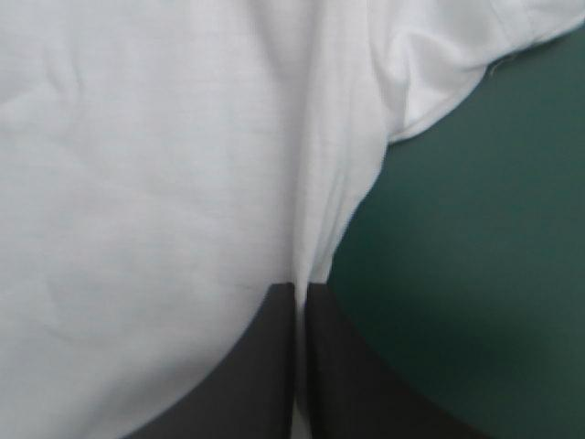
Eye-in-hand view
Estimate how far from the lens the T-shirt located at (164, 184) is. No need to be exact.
roughly 13 centimetres

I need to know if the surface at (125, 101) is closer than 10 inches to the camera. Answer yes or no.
yes

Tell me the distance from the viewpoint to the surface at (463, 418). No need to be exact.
roughly 13 centimetres

